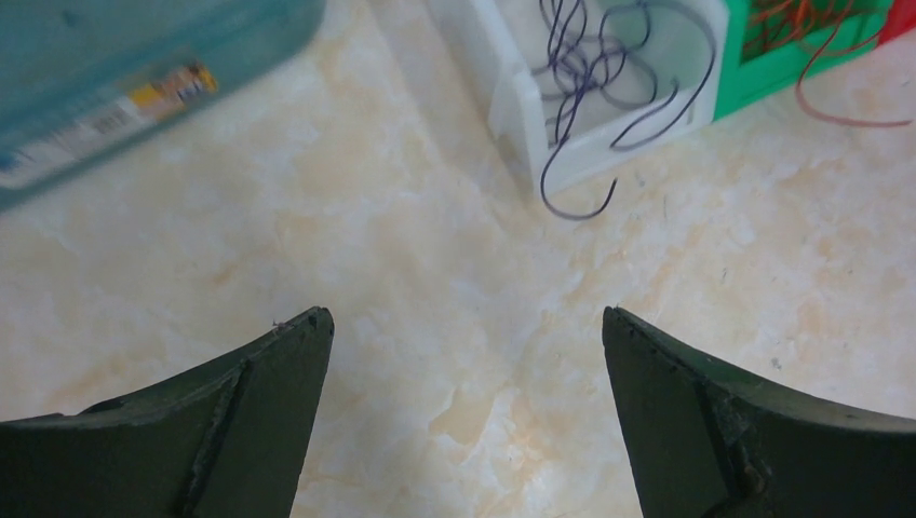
Say whether the white bin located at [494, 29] is less than 20 cm from the pincer tips.
=> Yes
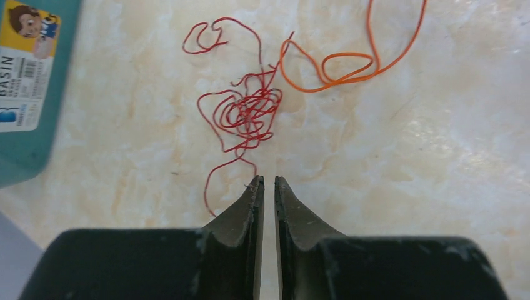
Say whether the teal plastic tub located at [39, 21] is less than 70 cm from the pincer tips.
=> Yes
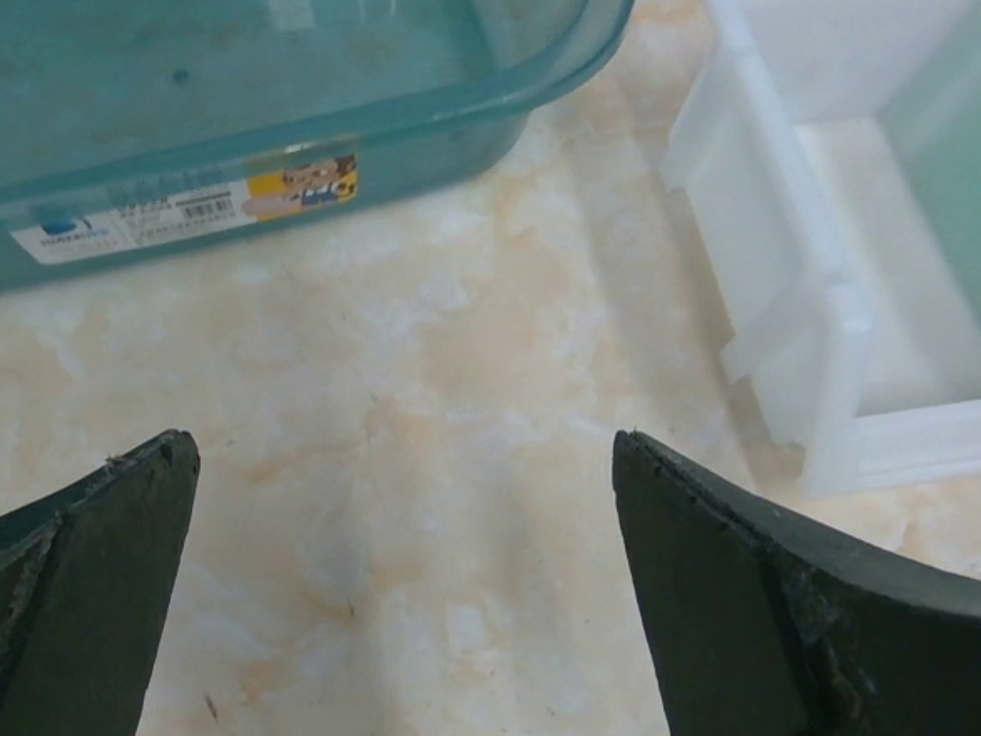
Say whether the white bin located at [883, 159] is less than 60 cm from the pincer tips.
=> Yes
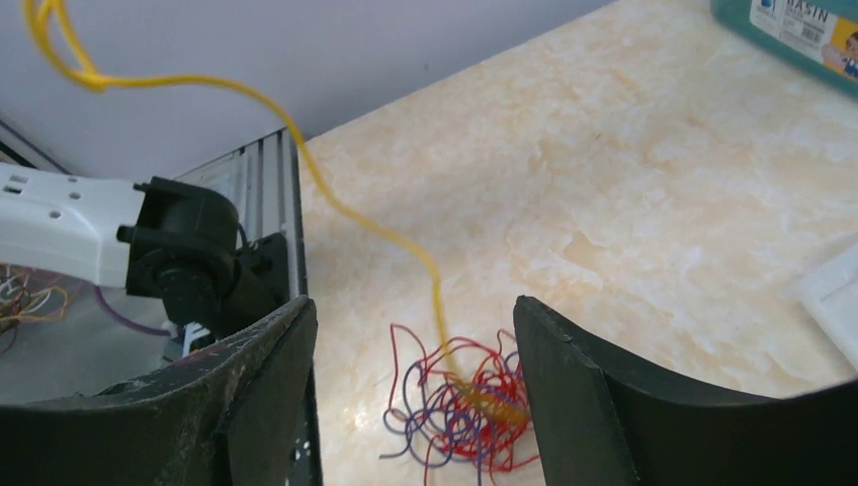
Say whether the teal plastic tub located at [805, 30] is less than 26 cm from the pincer tips.
=> No
